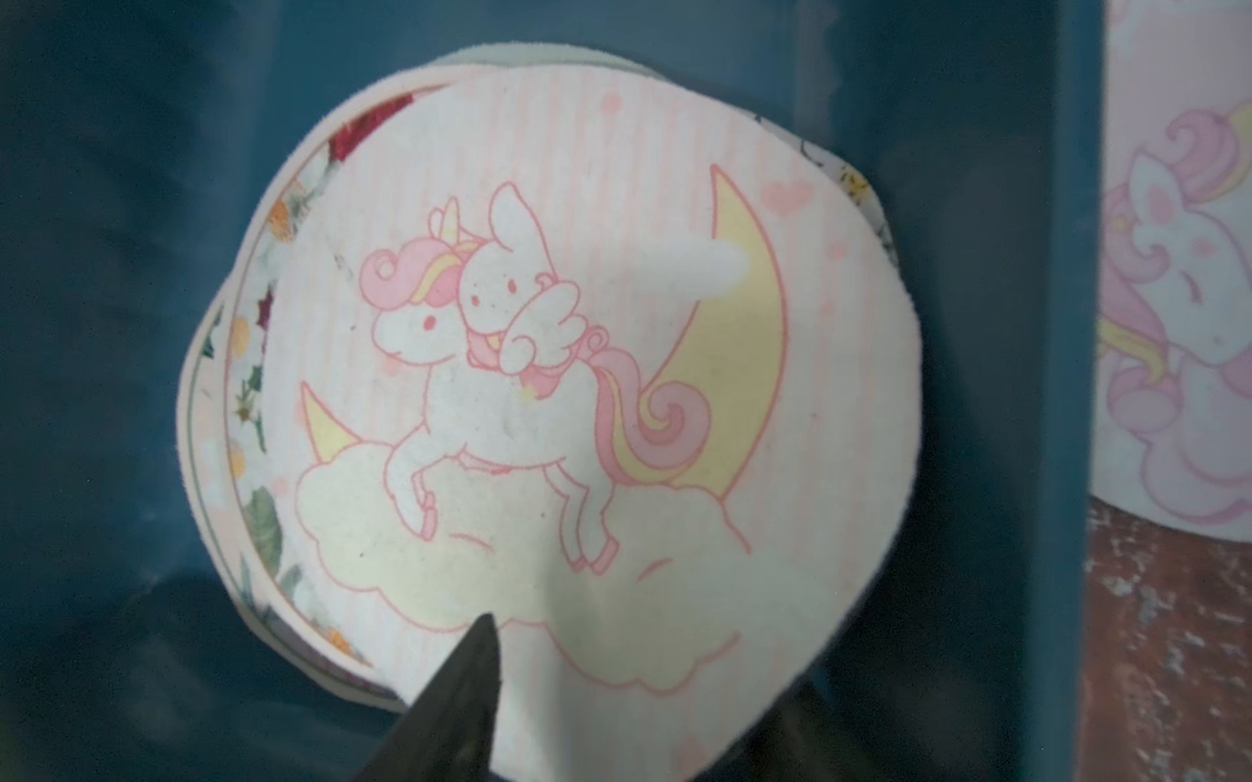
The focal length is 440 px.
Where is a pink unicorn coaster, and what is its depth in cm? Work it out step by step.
Location: (575, 407)
Endpoints: (239, 255), (878, 568)
Size in the image = √((878 - 239)² + (568 - 255)²) = 712 px
Actual size ≈ 20.6 cm
Depth = focal length × actual size / size in the image = 440 × 20.6 / 712 = 12.7 cm
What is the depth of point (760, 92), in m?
0.142
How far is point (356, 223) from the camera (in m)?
0.135
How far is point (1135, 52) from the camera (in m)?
0.137
